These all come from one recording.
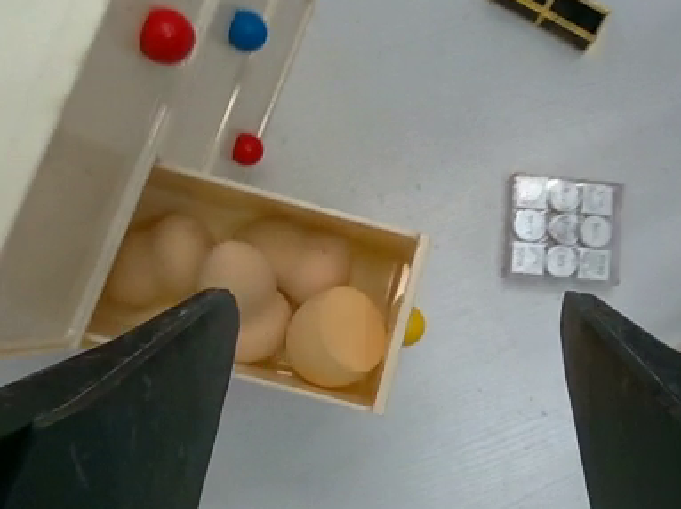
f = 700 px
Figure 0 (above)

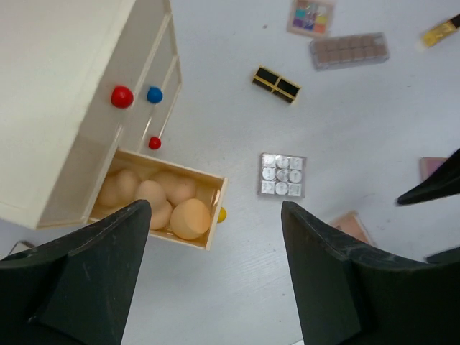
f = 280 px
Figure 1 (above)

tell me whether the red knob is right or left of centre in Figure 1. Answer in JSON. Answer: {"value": "left"}
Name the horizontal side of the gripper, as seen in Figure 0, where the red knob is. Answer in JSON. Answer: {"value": "left"}
